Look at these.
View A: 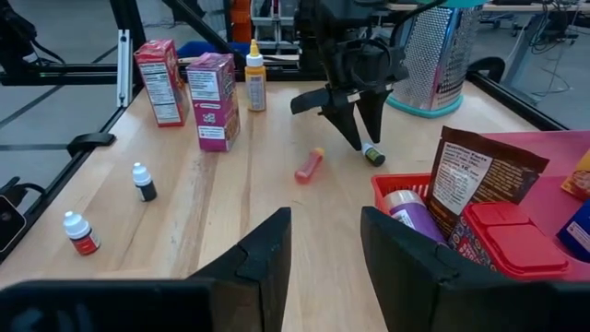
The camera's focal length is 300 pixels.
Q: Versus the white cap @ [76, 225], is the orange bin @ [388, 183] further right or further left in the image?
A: Right
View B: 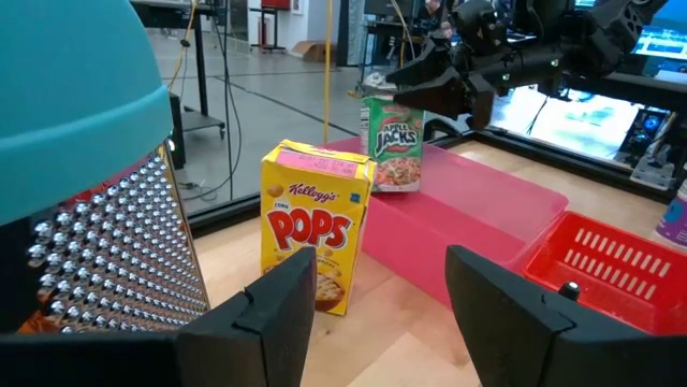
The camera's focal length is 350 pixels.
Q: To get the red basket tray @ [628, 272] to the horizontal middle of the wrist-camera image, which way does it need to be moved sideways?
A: Left
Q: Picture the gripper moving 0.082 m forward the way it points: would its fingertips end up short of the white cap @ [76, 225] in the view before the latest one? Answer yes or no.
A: Yes
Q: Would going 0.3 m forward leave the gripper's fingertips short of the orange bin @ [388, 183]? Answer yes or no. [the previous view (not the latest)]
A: No
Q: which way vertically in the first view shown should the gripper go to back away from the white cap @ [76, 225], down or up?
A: Up
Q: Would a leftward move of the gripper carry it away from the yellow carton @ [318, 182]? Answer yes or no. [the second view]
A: No
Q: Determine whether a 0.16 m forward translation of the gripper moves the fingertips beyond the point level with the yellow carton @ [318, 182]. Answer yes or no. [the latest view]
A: Yes
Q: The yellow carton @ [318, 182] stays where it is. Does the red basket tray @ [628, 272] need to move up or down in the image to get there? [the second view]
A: Up
